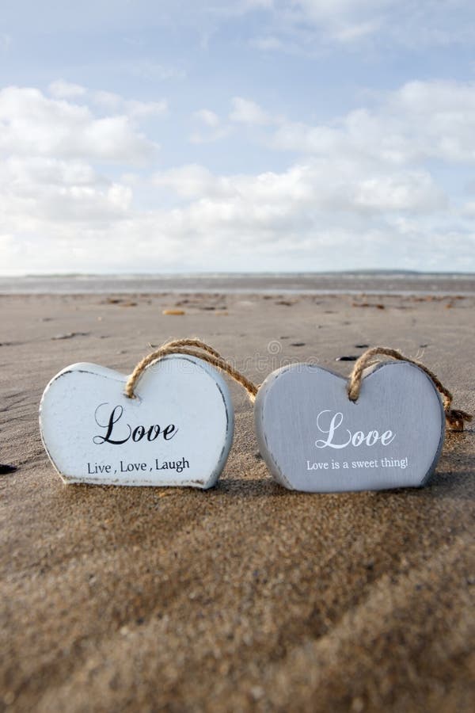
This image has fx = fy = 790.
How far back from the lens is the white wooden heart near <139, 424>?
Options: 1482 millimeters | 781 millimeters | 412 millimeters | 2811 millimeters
412 millimeters
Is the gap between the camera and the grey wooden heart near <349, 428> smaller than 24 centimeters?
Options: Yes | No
No
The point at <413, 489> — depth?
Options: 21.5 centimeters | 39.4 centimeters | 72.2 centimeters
39.4 centimeters
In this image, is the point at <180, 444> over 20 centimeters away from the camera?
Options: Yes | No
Yes
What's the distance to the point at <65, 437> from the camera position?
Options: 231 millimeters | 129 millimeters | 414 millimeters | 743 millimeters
414 millimeters
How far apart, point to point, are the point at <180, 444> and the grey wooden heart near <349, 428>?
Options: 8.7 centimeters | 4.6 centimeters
8.7 centimeters
